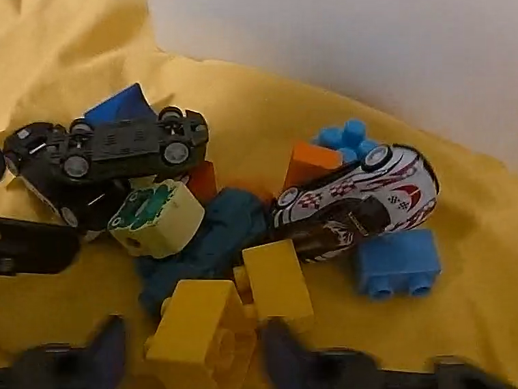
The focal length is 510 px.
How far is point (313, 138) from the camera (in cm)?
21.9
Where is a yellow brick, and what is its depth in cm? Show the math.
Position in the image: (279, 293)
Edges: (251, 296), (304, 283)
Apparent span = √((304 - 251)² + (296 - 283)²) = 55 px
True span ≈ 2.0 cm
Depth = focal length · true span / apparent span = 510 · 2.0 / 55 = 18.5 cm
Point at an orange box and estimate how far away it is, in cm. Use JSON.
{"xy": [310, 161], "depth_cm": 18.9}
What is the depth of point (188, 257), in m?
0.188
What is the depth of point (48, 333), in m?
0.184
